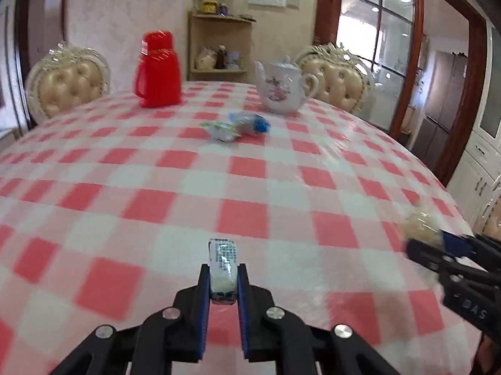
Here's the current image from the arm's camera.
The true width of the small white snack packet is 0.015 metres.
As the crow flies, the checked table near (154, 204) to the small white snack packet near (223, 268) is 0.168 metres.
In the depth comparison of the small white snack packet and the checked table, the closer one is the small white snack packet.
